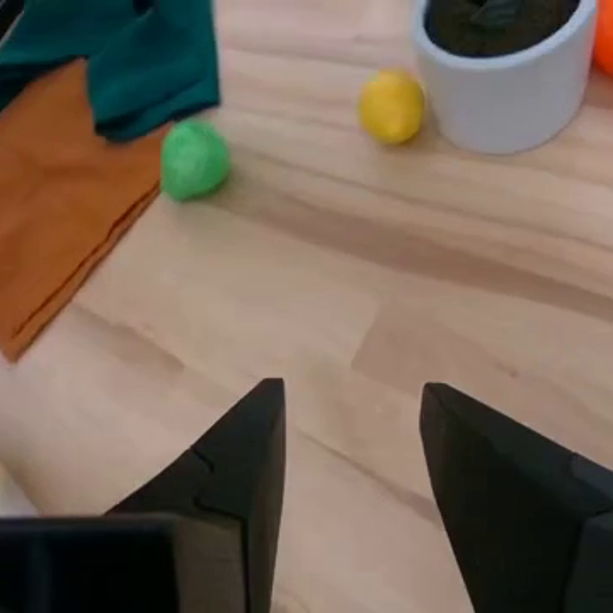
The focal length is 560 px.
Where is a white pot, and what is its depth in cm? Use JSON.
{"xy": [506, 99], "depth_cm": 30.3}
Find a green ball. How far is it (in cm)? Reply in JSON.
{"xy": [196, 160], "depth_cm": 39.2}
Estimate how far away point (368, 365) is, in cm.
32.6
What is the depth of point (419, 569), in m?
0.28
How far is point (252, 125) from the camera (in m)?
0.44
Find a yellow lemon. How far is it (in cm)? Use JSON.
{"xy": [392, 96], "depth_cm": 34.6}
